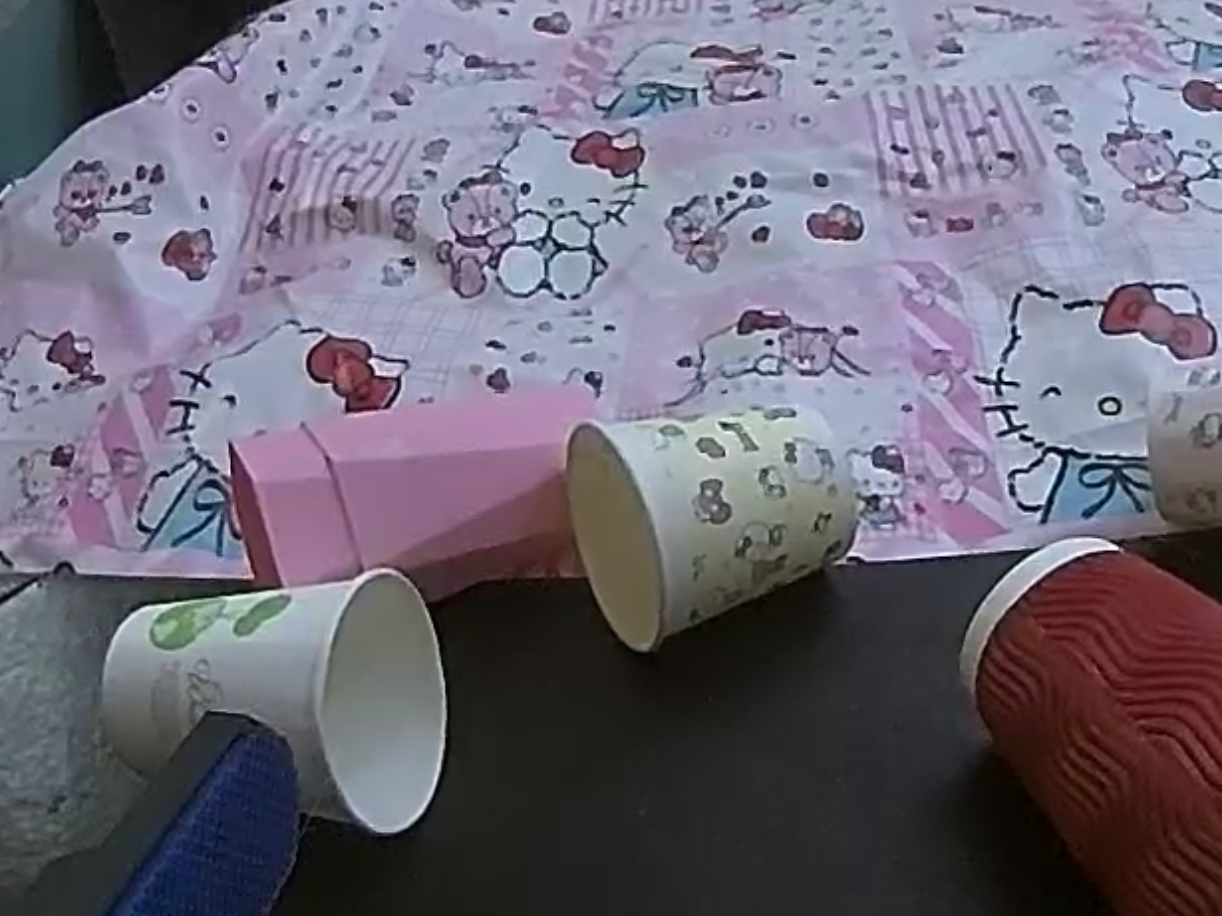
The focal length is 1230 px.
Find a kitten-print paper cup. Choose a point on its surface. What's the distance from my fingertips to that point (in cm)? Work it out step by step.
Where the fingertips would meet: pixel (806, 712), depth ≈ 12.9 cm
Kitten-print paper cup: pixel (720, 509), depth ≈ 33.8 cm
Forward = object depth - fingertip depth = 33.8 - 12.9 = 20.9 cm
Right of the fingertips ≈ -2.2 cm
Down from the fingertips ≈ 0.1 cm
Distance = √(forward² + right² + down²) = √(20.9² + (-2.2)² + 0.1²) = 21.0 cm
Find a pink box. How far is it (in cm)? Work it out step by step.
Location: (444, 491)
Edge pixels: (407, 407), (437, 596)
Size in the image = √((437 - 407)² + (596 - 407)²) = 191 px
True size ≈ 5.8 cm
Depth = focal length · true size / size in the image = 1230 · 5.8 / 191 = 37.4 cm
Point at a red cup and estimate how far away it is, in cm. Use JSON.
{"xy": [1139, 706], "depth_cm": 25.4}
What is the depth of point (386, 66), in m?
0.697
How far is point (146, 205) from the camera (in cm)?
54.7
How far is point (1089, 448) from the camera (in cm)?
42.9
